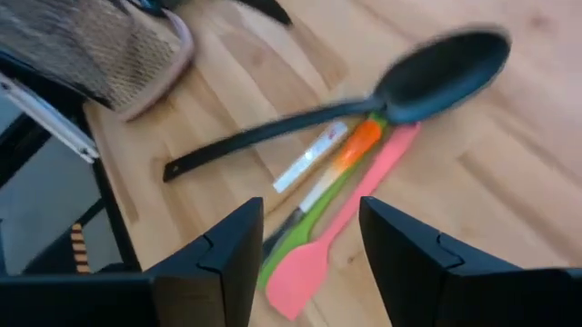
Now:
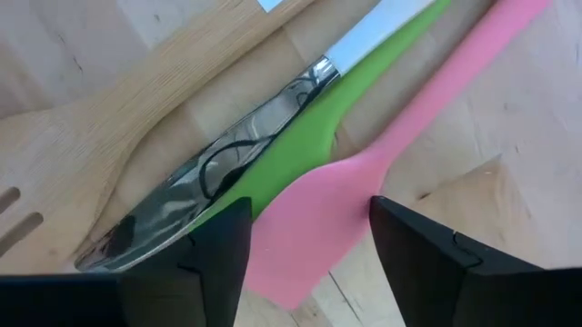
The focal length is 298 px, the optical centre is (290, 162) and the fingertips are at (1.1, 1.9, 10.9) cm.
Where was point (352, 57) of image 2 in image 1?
[312, 204]
